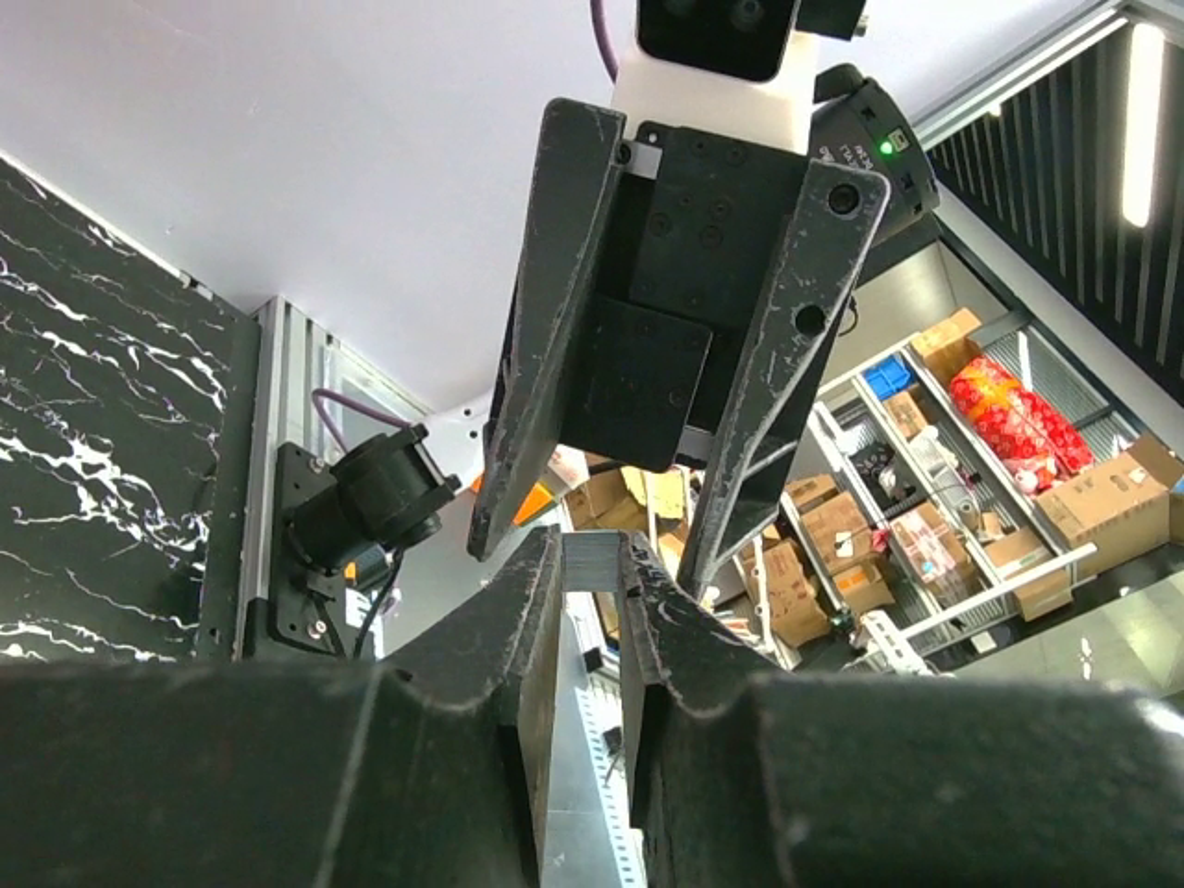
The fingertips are 359 millimetres off the table.
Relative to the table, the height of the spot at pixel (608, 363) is 368 millimetres.
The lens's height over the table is 409 millimetres.
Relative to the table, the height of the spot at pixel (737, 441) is 393 millimetres.
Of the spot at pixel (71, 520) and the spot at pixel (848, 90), the spot at pixel (71, 520) is lower.
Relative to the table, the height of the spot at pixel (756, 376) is 404 millimetres.
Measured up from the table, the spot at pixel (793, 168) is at 441 millimetres.
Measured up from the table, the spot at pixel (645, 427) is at 367 millimetres.
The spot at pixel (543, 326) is 366 millimetres above the table.
